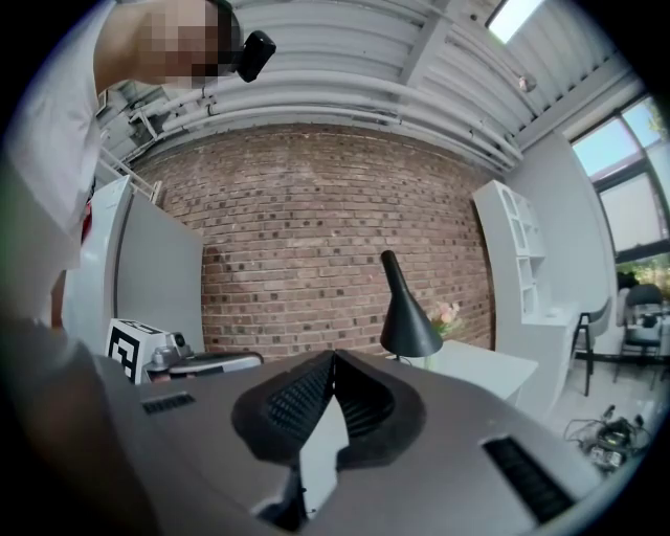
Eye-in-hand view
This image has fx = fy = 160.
camera-to-point 306,243 distance: 888mm
real distance point 362,128 to point 201,190: 1402mm
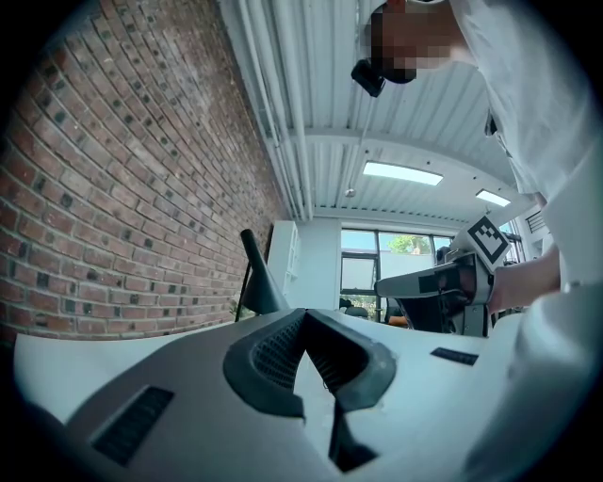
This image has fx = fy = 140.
camera-to-point 311,184 distance: 2614mm
real distance point 289,230 to point 248,162: 950mm
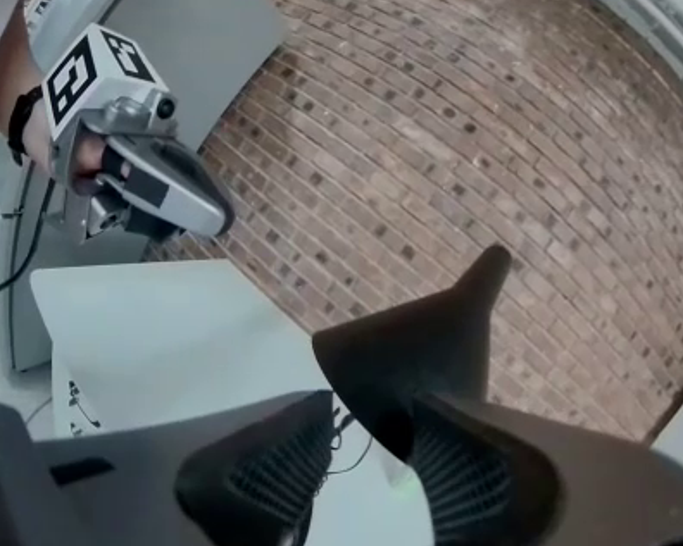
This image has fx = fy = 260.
camera-to-point 406,226 distance: 733mm
real distance point 369,276 to point 211,202: 633mm
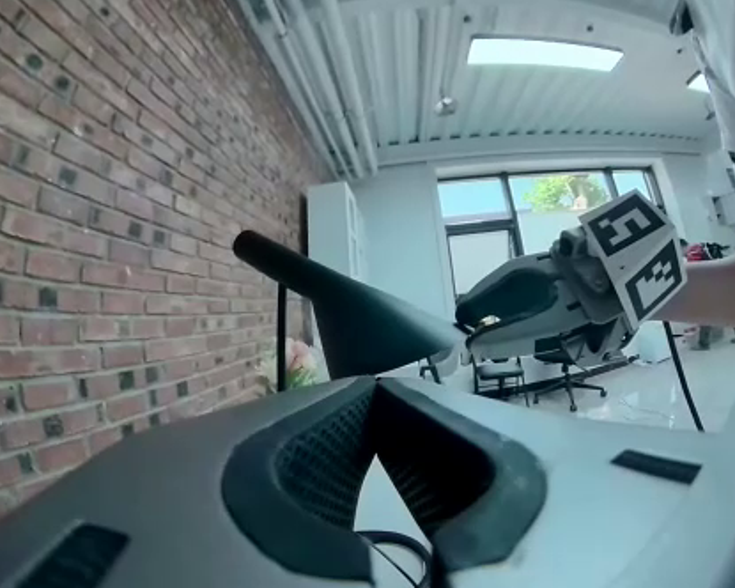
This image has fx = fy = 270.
camera-to-point 585,390 distance: 2264mm
real distance point 321,82 to point 475,236: 2363mm
